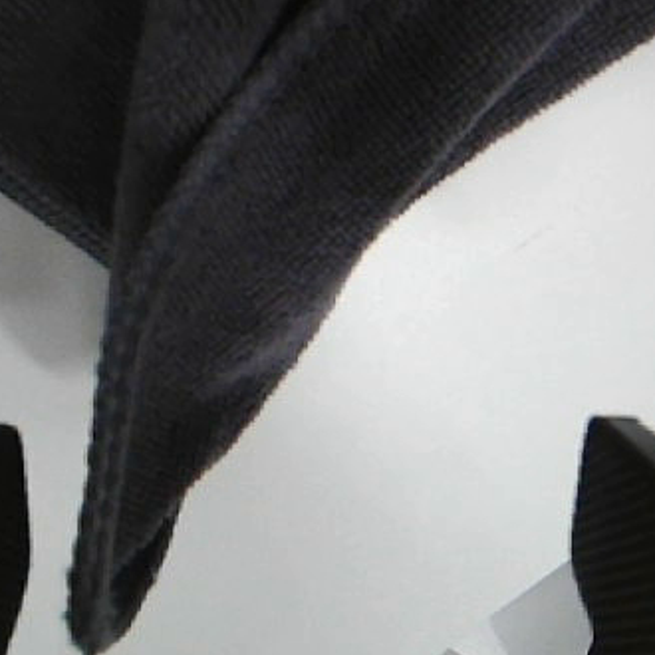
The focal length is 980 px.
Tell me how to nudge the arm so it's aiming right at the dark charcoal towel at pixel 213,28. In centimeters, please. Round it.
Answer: Left by 1 cm, up by 5 cm.
